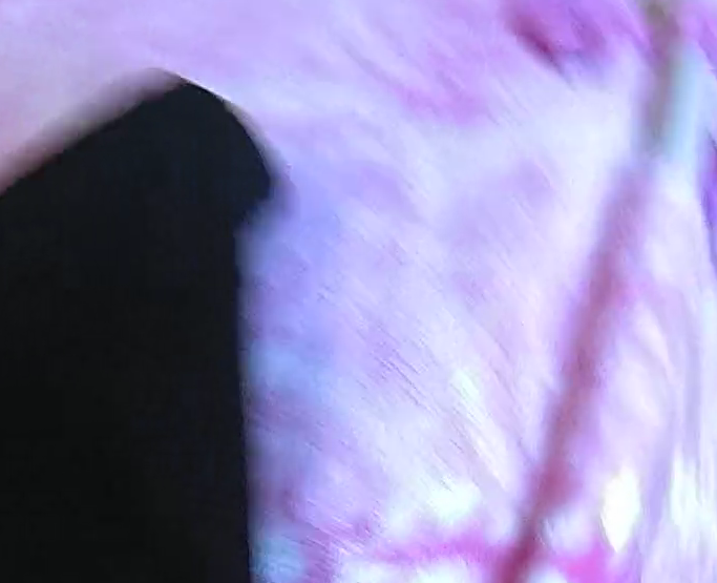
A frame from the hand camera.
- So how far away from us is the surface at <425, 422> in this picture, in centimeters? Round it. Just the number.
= 21
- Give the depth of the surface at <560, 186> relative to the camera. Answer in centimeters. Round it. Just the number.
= 23
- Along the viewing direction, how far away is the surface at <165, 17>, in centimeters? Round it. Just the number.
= 37
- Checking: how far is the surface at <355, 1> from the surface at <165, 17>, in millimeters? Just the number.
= 110
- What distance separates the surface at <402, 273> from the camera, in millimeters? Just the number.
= 236
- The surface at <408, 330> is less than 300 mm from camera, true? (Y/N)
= Y
